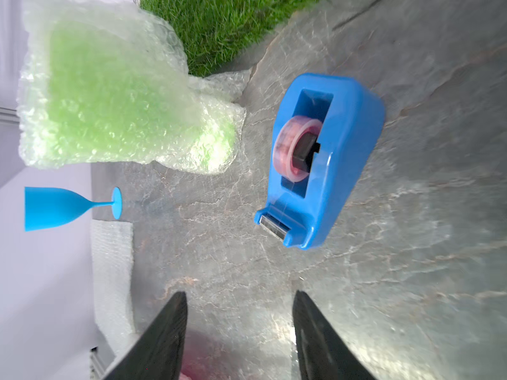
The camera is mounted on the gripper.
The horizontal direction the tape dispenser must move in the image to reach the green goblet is left.
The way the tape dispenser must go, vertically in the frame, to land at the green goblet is up.
